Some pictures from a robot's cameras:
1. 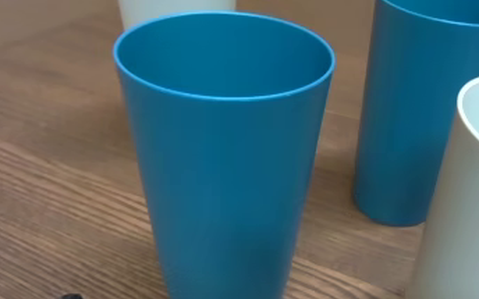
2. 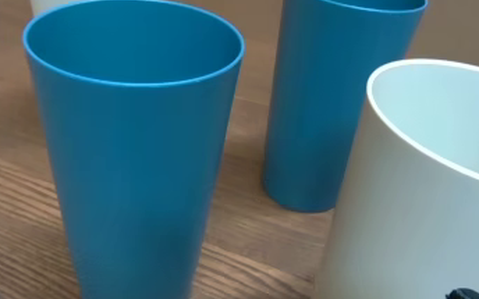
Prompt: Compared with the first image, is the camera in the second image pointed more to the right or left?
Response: right

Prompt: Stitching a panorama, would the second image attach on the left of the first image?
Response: no

